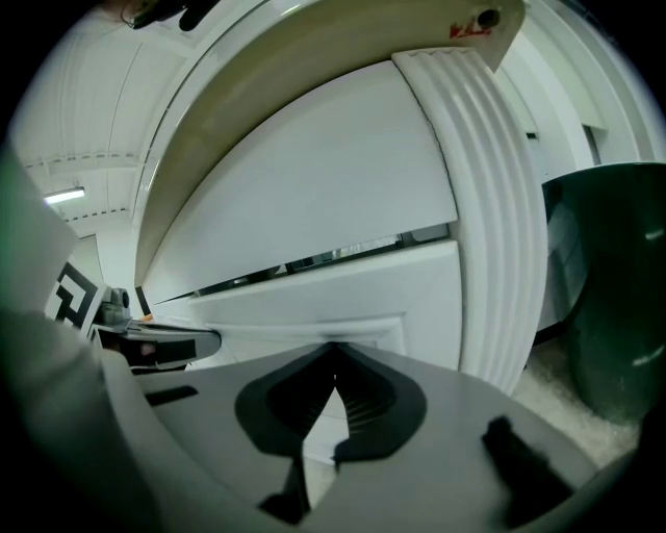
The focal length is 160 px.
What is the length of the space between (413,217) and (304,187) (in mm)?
53

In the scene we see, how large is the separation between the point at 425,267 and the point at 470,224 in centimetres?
2.8

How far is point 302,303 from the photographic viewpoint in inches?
3.73

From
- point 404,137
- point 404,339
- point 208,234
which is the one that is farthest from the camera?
point 208,234

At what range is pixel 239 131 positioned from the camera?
2.87 inches

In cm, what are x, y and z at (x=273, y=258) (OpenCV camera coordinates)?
(-3.7, -0.4, 9.1)

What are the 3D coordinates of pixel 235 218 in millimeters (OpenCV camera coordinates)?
(-66, -32, 93)

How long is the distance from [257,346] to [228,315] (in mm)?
42

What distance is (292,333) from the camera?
10.2cm

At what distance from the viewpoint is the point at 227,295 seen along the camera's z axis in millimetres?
120

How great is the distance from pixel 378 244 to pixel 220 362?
264 millimetres

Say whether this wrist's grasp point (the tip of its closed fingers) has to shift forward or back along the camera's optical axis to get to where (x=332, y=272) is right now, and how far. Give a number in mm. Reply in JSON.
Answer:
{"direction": "back", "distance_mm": 23}

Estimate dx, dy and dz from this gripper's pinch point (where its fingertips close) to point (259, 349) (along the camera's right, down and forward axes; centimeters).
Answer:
(-6.4, 2.6, 2.4)

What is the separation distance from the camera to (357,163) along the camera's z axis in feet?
0.20

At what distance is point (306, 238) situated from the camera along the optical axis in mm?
79

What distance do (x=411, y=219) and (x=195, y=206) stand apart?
0.17 meters

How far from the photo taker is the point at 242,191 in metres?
0.09

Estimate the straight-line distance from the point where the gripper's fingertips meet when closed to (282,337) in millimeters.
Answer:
33

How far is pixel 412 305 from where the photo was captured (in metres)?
0.07

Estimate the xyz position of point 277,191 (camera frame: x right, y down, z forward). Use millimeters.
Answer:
(-31, -40, 77)

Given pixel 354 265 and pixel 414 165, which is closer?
pixel 414 165

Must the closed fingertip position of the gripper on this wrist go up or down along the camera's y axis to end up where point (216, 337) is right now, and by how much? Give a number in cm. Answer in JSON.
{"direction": "down", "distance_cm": 3.2}

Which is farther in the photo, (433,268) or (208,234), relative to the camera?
(208,234)

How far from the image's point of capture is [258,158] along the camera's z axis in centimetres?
7.7

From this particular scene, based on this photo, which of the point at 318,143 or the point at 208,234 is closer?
the point at 318,143

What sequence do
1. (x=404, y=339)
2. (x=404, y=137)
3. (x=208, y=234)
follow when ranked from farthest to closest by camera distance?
(x=208, y=234) → (x=404, y=339) → (x=404, y=137)
